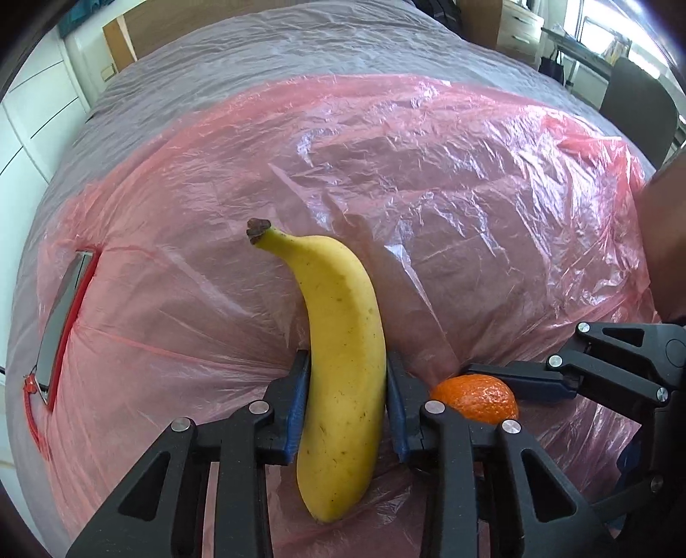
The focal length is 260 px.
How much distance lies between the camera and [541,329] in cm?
10.6

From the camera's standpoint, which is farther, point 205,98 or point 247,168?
point 205,98

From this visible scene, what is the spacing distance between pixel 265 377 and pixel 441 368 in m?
0.076

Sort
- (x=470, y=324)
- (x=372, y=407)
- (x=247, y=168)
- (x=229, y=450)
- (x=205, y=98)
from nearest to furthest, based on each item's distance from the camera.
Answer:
(x=229, y=450) → (x=372, y=407) → (x=470, y=324) → (x=247, y=168) → (x=205, y=98)

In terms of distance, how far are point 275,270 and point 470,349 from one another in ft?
0.320

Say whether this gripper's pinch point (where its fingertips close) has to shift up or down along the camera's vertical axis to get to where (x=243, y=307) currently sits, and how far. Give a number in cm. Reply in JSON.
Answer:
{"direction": "up", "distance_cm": 2.7}

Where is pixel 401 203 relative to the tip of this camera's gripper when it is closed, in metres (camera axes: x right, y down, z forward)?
(0.031, -0.081, 0.003)

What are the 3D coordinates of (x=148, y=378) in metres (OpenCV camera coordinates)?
(-0.098, 0.044, 0.100)

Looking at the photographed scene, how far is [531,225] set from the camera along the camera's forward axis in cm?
12.4

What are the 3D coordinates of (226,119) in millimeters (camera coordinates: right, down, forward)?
(-93, -134, 161)

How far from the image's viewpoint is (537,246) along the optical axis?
120 millimetres

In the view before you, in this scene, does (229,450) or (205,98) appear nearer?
(229,450)

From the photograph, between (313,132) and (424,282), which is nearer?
(424,282)

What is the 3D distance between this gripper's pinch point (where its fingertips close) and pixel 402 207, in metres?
0.085

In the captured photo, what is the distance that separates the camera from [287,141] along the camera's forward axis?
5.84 inches

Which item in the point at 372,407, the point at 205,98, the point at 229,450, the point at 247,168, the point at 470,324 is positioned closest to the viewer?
the point at 229,450

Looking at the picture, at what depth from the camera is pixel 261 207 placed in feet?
0.433

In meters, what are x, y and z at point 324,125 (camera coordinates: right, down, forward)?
(-0.013, -0.111, 0.154)

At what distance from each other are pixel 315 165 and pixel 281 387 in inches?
4.72

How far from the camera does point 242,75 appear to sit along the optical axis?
0.285 metres

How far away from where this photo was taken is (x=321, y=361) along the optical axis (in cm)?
9.7

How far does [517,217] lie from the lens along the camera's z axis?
0.413 feet

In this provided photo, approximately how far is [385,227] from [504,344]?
82 mm

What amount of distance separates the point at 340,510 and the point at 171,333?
109mm

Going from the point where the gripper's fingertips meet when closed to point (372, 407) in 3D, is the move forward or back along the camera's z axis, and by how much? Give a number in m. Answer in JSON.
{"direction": "back", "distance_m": 0.044}

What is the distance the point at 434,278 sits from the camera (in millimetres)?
121

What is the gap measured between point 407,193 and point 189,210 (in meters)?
0.126
